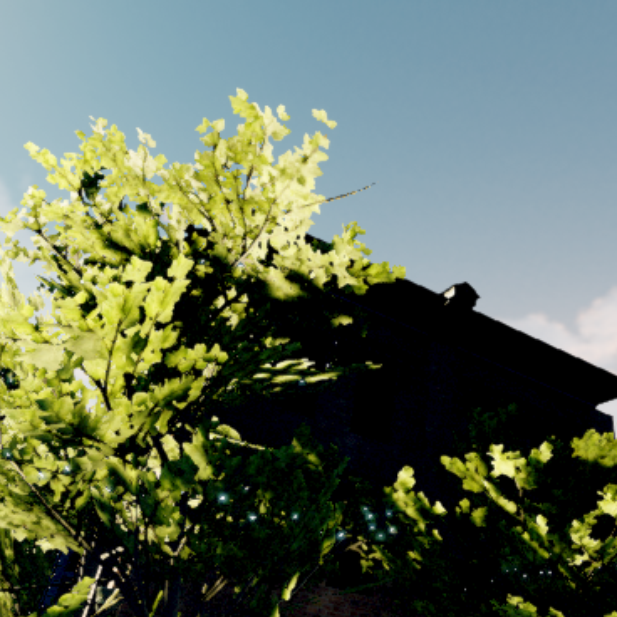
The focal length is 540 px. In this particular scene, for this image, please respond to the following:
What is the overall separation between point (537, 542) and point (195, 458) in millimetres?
5218

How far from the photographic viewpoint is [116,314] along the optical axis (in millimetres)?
2955

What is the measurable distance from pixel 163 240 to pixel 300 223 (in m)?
1.35

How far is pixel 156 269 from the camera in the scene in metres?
5.04

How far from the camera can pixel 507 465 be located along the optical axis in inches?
286

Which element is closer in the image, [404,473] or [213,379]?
[213,379]

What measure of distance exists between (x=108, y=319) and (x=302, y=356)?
8.60 metres

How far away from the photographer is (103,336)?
2974 mm

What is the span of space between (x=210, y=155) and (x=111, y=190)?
3001mm

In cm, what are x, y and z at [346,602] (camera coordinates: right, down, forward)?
(68, 540, 944)

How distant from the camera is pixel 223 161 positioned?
450 centimetres

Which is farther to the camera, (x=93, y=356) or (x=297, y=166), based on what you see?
(x=297, y=166)

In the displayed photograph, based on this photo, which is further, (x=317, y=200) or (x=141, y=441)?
(x=317, y=200)

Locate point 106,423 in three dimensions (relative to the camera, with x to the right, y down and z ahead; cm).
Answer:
(-125, 71, 322)

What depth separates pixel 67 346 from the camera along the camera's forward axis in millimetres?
2863

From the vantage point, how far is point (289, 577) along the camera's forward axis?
5410 millimetres

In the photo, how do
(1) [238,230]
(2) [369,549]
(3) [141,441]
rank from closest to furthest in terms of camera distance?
(3) [141,441]
(1) [238,230]
(2) [369,549]

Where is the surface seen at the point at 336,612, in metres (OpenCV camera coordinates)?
(0.49, 5.51, 9.28)

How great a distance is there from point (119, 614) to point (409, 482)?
4889mm

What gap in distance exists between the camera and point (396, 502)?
6.39 meters

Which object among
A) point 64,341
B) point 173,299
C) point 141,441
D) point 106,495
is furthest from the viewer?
point 106,495

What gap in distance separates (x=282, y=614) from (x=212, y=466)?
21.0 ft

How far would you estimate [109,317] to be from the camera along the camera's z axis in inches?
116
